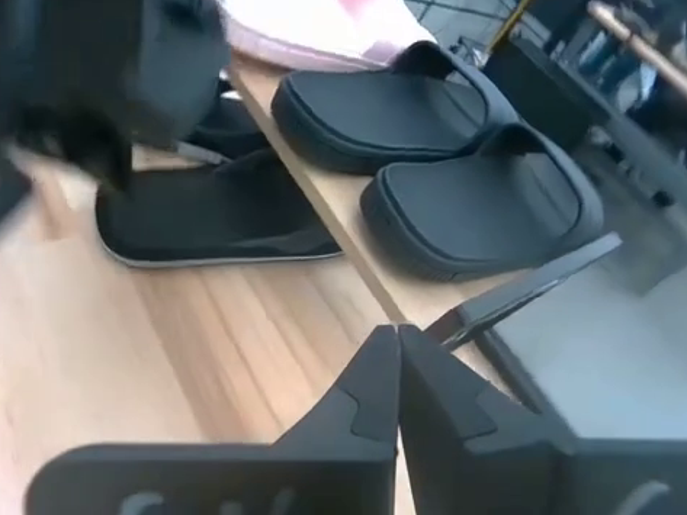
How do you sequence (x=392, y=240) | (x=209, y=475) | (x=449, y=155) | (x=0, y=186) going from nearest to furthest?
(x=209, y=475) < (x=0, y=186) < (x=392, y=240) < (x=449, y=155)

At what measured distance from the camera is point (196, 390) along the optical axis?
12.96 inches

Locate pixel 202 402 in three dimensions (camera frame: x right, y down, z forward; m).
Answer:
(-0.097, 0.100, 0.326)

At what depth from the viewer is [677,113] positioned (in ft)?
6.883

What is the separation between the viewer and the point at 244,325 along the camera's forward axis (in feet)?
1.234

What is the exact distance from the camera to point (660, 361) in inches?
80.97

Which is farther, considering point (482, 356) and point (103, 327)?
point (482, 356)

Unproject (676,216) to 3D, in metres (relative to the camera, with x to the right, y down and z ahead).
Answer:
(1.761, -0.216, 2.427)

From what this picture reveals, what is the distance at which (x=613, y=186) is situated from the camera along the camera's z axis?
255.8 cm

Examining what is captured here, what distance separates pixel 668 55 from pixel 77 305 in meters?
2.577

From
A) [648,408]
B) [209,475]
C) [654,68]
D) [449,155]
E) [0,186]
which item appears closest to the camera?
[209,475]

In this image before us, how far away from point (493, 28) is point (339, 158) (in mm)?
3743

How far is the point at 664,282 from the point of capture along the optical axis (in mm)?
2501

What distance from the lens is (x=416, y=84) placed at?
0.363 metres

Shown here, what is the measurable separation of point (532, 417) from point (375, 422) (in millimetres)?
22

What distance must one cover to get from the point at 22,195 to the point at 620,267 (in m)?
2.694

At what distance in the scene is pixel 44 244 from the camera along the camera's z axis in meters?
0.347

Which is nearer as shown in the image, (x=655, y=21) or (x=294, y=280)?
(x=294, y=280)

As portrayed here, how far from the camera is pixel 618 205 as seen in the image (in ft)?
8.467

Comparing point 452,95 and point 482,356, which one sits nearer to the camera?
point 452,95

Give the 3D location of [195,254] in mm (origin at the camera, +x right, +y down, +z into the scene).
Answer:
(-118, -2, 379)

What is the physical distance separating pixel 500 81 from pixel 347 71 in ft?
6.941

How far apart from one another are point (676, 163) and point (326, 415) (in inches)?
101.74
